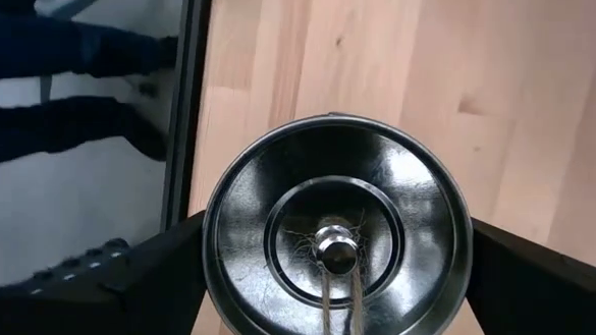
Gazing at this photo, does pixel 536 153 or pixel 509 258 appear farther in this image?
pixel 536 153

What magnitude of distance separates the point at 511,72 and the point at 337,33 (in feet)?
0.49

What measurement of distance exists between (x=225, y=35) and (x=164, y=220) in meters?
0.20

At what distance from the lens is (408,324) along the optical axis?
0.308 feet

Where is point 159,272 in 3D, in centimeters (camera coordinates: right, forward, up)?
(-3.0, 7.1, -2.2)

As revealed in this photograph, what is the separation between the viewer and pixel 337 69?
29.7 centimetres

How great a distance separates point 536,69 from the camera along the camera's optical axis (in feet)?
0.87

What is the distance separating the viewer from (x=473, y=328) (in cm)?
29.7

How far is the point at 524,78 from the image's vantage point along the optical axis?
267 millimetres

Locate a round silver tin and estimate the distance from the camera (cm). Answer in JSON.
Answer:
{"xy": [334, 192], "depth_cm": 9.2}

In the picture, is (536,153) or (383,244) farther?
(536,153)

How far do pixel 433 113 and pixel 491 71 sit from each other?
0.185ft

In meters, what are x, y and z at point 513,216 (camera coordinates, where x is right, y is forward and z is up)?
(0.186, 0.280, -0.042)

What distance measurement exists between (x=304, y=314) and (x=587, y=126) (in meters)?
0.30

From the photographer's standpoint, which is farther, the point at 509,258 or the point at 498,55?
the point at 498,55

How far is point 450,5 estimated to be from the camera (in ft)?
0.90

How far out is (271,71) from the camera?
1.018ft

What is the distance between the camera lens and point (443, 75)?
0.28 metres
